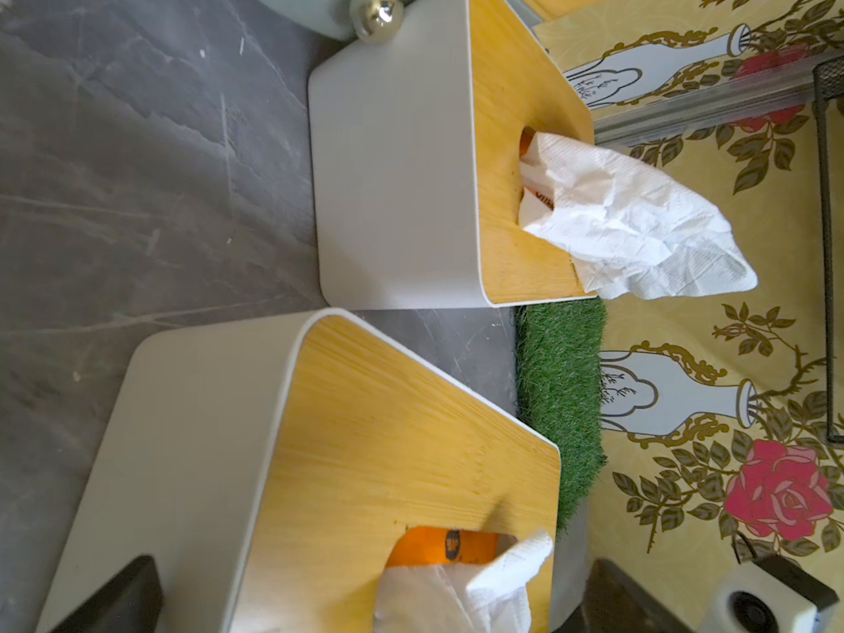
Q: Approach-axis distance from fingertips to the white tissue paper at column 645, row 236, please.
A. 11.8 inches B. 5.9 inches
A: B. 5.9 inches
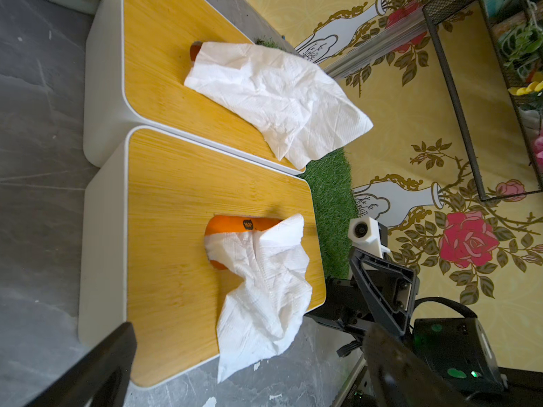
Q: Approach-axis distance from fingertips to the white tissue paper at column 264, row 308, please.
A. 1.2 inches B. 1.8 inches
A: B. 1.8 inches
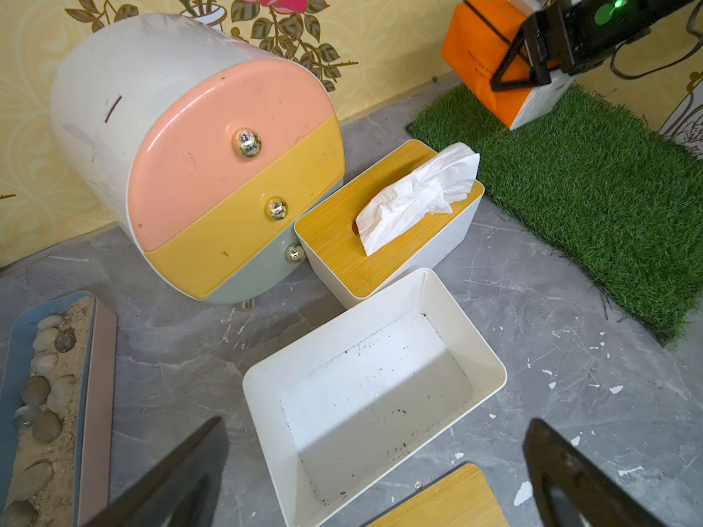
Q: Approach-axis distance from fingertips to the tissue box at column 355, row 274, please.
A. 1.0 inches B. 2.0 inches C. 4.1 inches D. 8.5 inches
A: D. 8.5 inches
